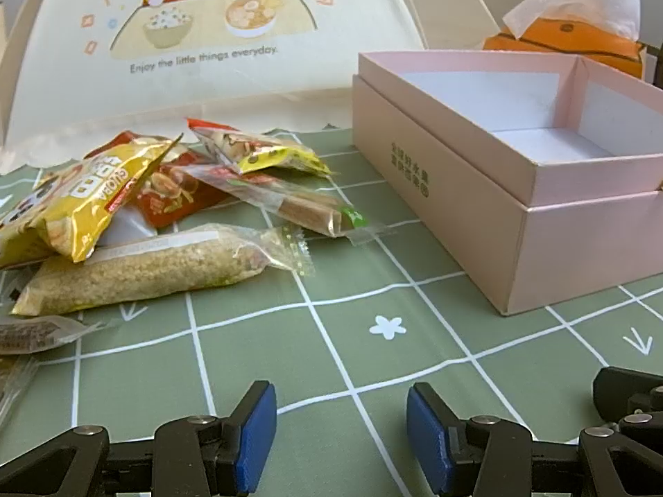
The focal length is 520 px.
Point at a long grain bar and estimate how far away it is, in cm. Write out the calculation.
Pixel: (150, 274)
Edges: (152, 238), (162, 296)
Size in the image = √((162 − 152)² + (296 − 238)²) = 59 px
Real size ≈ 2.4 cm
Depth = focal length × real size ÷ size in the image = 520 × 2.4 ÷ 59 = 21.2 cm
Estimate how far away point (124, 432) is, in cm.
15.7
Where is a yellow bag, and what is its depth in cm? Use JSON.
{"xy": [88, 205], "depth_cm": 18.9}
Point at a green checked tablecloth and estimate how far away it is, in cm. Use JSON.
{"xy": [268, 344], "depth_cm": 19.4}
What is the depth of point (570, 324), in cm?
20.2
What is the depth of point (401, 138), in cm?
27.2
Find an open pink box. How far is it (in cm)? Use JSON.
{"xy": [615, 205], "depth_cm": 19.0}
